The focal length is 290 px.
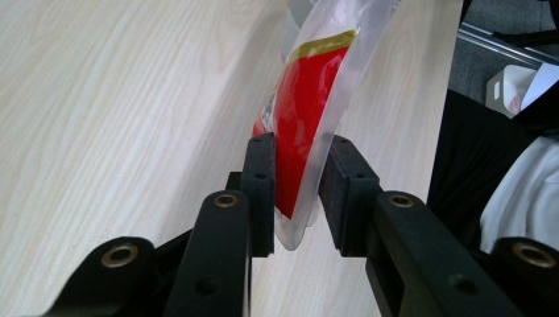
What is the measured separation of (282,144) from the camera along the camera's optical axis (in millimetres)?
102

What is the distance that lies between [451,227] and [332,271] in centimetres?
19.8

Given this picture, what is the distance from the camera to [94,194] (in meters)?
0.25

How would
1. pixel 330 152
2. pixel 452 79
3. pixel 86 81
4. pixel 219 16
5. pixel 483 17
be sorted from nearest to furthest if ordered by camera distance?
pixel 330 152
pixel 86 81
pixel 219 16
pixel 452 79
pixel 483 17

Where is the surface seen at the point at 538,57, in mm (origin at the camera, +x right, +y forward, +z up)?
(1019, 1109, 392)

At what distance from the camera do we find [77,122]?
26.8 centimetres

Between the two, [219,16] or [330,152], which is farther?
[219,16]

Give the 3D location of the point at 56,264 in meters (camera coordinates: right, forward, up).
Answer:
(-0.182, 0.233, -0.088)

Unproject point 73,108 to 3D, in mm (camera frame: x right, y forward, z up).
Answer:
(-196, 272, 47)

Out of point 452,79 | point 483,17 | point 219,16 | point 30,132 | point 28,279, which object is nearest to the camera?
point 28,279

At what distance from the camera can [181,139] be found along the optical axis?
274 millimetres

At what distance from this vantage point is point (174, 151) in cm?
27.0

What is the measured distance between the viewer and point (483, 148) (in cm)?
38.4

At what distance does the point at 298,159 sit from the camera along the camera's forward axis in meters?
0.10

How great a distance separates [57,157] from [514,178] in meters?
0.51

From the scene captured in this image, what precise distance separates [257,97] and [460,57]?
1156 millimetres

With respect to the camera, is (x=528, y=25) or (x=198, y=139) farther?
(x=528, y=25)

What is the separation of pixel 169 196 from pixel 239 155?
0.07 metres

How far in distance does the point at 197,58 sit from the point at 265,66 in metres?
0.07

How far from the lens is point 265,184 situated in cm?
8.1

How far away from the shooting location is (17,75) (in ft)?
0.90

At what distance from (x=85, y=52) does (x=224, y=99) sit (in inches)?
5.98

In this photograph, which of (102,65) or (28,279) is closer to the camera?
(28,279)
